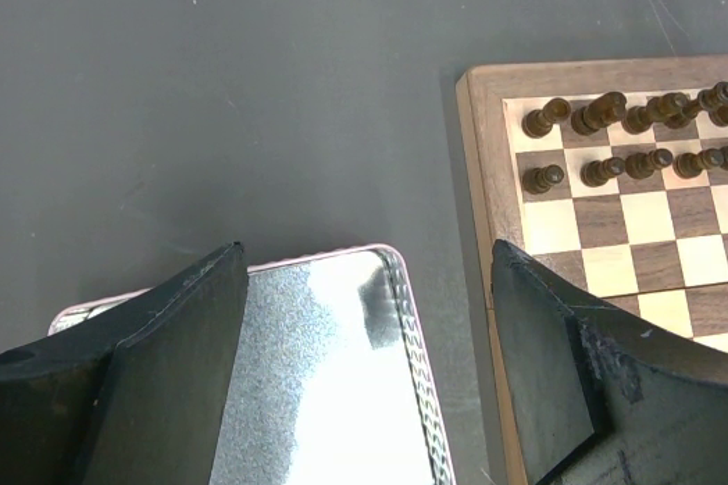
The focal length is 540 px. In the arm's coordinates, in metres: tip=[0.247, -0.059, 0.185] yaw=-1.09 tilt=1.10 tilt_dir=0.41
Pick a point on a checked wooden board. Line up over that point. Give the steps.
Checked wooden board: pixel (696, 255)
Where the gripper would land: (328, 286)
Offset right in the picture ~ 0.218 m
Offset up in the picture ~ 0.017 m
Picture right, in the arm's axes = (cos(yaw), sin(yaw)) = (cos(-1.09), sin(-1.09)) = (0.462, -0.887)
Picture up, in the arm's axes = (-sin(yaw), cos(yaw)) = (0.887, 0.462)
Move = offset right * picture right + offset up * picture up = 0.218 * (0.462, -0.887) + 0.017 * (0.887, 0.462) = (0.116, -0.186) m
Goal = tip + move = (0.247, -0.059) + (0.116, -0.186) = (0.363, -0.245) m
Length of the move = sqrt(0.116**2 + (-0.186)**2) = 0.219 m
Lined up to begin with (within 0.02 m)? 0.219 >= 0.02, so no
